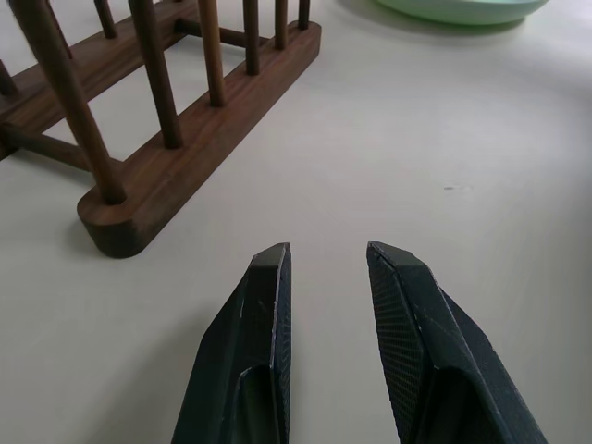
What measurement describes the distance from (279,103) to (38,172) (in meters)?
0.136

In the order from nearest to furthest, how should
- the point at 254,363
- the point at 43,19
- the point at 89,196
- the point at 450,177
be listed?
the point at 254,363 → the point at 43,19 → the point at 89,196 → the point at 450,177

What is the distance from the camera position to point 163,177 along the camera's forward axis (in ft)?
0.502

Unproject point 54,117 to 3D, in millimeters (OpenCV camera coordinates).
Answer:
(-129, -57, 193)

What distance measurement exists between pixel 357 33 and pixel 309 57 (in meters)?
0.069

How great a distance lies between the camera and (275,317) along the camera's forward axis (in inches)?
2.68

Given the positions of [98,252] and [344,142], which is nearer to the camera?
[98,252]

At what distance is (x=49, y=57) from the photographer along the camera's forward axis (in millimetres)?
101

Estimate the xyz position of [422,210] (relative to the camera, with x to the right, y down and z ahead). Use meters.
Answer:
(0.060, -0.006, 0.173)

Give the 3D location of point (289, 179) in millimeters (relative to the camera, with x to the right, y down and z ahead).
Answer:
(-3, -22, 183)

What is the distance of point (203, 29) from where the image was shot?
6.22 inches

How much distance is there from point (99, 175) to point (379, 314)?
0.109 metres

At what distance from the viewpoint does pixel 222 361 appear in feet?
0.204

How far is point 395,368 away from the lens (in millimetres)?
75

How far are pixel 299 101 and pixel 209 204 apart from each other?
101mm

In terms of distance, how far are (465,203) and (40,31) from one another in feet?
0.579

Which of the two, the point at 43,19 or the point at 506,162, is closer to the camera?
the point at 43,19

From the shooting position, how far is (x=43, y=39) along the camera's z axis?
97 mm

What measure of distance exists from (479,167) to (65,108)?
190 millimetres

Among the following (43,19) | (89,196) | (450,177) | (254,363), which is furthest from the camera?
(450,177)

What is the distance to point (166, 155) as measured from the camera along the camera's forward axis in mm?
161

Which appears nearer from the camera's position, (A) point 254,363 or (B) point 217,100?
(A) point 254,363

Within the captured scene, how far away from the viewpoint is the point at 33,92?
0.618 feet
